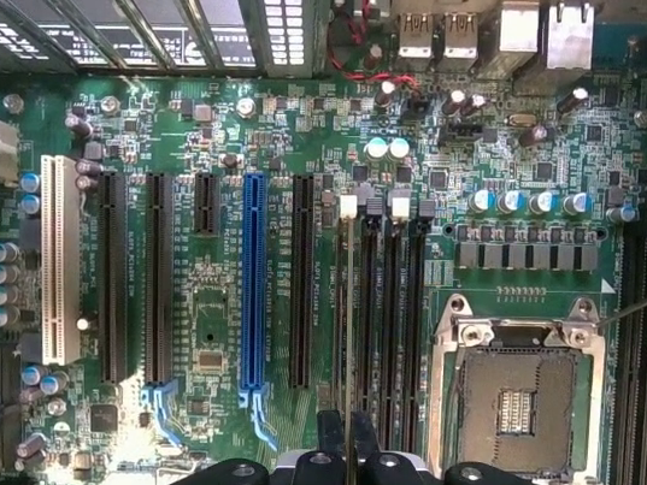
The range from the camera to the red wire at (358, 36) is 0.173 m.
